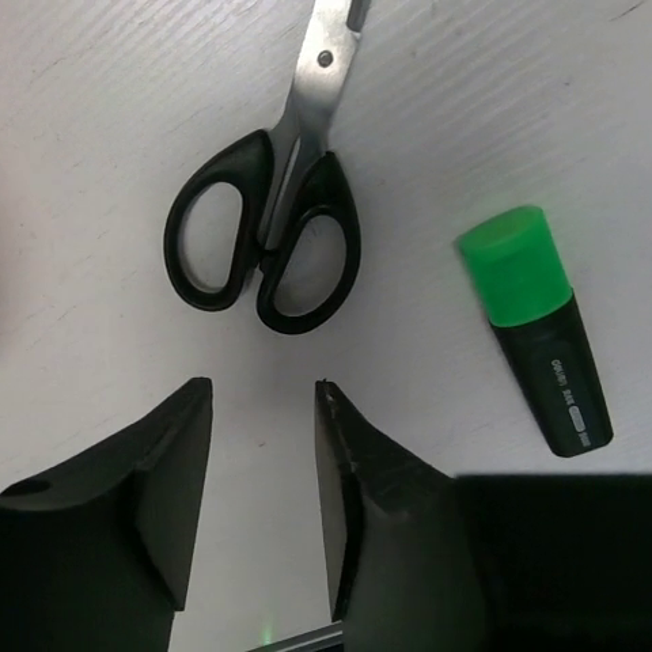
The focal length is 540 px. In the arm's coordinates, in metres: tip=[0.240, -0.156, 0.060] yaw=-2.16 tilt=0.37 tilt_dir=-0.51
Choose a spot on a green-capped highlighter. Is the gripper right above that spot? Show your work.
Green-capped highlighter: at (537, 326)
Where the gripper would land: (270, 317)
Error right in the image ≈ 0.088 m
Error up in the image ≈ 0.003 m
Image right, in the arm's axes = (cos(yaw), sin(yaw)) = (cos(-2.16), sin(-2.16)) = (-0.556, -0.831)
Image up, in the arm's axes = (-sin(yaw), cos(yaw)) = (0.831, -0.556)
Move = error right × image right + error up × image up = 0.088 × (-0.556, -0.831) + 0.003 × (0.831, -0.556) = (-0.046, -0.075) m
Goal = tip + move = (0.240, -0.156) + (-0.046, -0.075) = (0.194, -0.231) m
Distance to move = √((-0.046)² + (-0.075)²) = 0.088 m
Lined up (within 0.02 m)? 0.088 ≥ 0.02, so no
